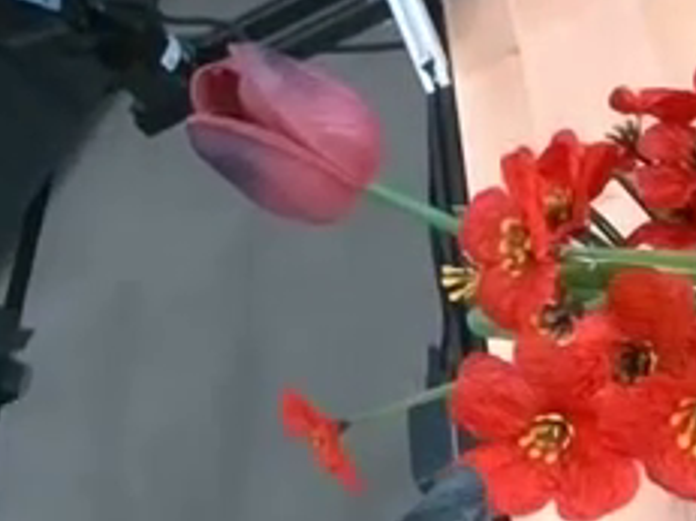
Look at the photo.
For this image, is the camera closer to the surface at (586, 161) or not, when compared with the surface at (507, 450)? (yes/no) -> No.
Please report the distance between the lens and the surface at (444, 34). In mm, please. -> 749 mm.
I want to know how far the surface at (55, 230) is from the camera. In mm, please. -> 2575 mm.
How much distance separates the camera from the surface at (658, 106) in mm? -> 226 mm.
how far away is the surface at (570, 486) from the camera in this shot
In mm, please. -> 171 mm.
